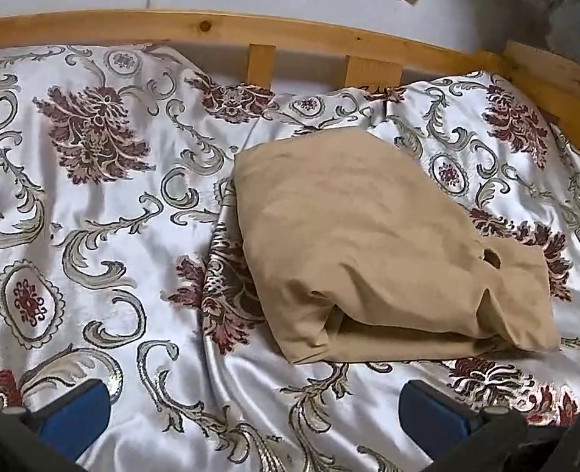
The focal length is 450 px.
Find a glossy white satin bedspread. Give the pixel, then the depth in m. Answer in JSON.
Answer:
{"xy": [20, 230], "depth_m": 0.333}

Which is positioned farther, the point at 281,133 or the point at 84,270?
the point at 281,133

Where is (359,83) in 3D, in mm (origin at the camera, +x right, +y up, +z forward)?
(139, 300, 850)

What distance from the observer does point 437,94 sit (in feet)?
2.57

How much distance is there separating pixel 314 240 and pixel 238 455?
153mm

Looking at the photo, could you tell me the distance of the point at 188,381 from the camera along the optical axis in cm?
28.5

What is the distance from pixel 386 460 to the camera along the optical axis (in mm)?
244

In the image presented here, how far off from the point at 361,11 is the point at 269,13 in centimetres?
19.3

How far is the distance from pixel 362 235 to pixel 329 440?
15.4 cm

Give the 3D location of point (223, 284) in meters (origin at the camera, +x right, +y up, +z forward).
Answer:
(-0.055, -0.040, 0.370)

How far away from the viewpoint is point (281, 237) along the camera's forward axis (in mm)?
332

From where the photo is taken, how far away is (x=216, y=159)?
1.973 ft

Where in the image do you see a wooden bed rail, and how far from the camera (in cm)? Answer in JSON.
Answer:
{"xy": [190, 26], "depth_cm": 71.9}

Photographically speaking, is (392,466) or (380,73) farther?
(380,73)

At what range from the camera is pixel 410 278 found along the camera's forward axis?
12.28 inches

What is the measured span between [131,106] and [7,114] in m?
0.20

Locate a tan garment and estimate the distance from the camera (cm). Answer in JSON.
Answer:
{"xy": [379, 254], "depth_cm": 32.1}

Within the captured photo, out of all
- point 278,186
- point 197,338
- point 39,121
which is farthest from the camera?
point 39,121

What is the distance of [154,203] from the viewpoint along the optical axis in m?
0.49

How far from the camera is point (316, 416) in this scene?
27.3cm
